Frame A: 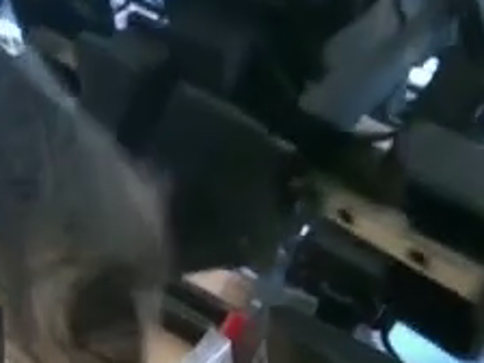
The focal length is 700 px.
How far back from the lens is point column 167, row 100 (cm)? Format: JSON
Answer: {"result_cm": 19.7}
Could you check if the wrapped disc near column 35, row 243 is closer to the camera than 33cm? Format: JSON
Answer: {"result": true}
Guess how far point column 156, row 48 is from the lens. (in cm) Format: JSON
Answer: {"result_cm": 19.8}
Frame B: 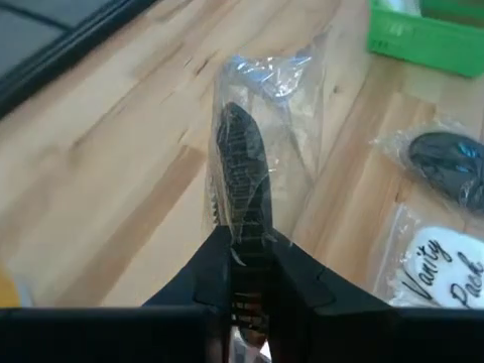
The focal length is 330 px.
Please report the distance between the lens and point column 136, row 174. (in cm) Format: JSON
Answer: {"result_cm": 29.8}
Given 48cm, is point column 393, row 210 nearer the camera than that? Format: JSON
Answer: {"result": true}
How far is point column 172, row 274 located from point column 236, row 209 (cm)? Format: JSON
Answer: {"result_cm": 17.2}
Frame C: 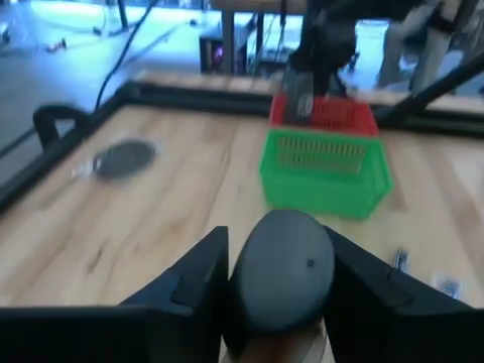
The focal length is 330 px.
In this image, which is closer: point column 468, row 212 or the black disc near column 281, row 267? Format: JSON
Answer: {"result": "black disc near column 281, row 267"}
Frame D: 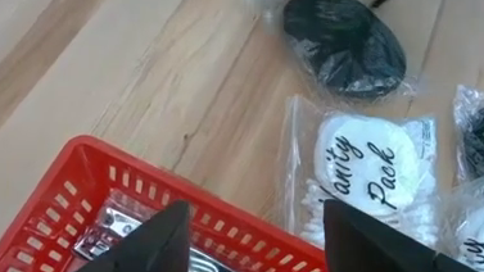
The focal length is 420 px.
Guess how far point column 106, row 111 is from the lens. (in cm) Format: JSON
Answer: {"result_cm": 25.0}
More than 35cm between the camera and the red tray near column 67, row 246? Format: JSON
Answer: {"result": false}
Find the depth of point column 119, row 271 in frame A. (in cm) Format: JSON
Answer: {"result_cm": 13.4}
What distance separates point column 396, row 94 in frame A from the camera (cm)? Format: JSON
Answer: {"result_cm": 22.9}
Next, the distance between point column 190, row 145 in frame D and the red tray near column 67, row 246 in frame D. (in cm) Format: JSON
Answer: {"result_cm": 9.0}
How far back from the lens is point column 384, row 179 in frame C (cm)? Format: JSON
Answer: {"result_cm": 37.2}
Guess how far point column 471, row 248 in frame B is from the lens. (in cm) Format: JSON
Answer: {"result_cm": 23.6}
